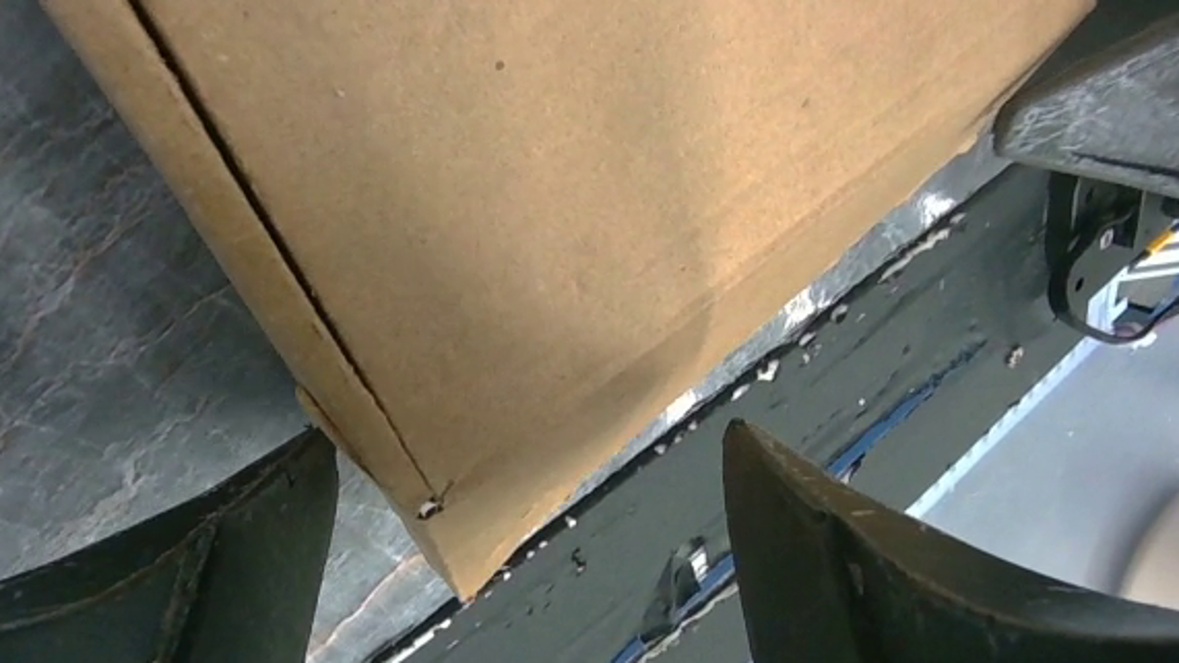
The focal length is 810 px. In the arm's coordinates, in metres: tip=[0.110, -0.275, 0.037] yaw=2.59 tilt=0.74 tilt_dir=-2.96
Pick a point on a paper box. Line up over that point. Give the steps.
Paper box: at (568, 155)
Spot straight below the gripper: (446, 386)
Gap right in the picture: about -0.008 m (measured parallel to the ground, though from here the point appears right of the landing spot)
Gap up in the picture: about 0.057 m
Picture right, in the arm's axes = (cos(yaw), sin(yaw)) = (cos(2.59), sin(2.59)) = (-0.852, 0.524)
Picture up, in the arm's axes = (-sin(yaw), cos(yaw)) = (-0.524, -0.852)
Move = gap right * picture right + gap up * picture up = -0.008 * (-0.852, 0.524) + 0.057 * (-0.524, -0.852) = (-0.023, -0.053) m
Goal = tip + move = (0.110, -0.275) + (-0.023, -0.053) = (0.087, -0.328) m
Length of the move = sqrt((-0.023)^2 + (-0.053)^2) = 0.058 m
Already lined up (within 0.02 m)? 0.058 >= 0.02, so no
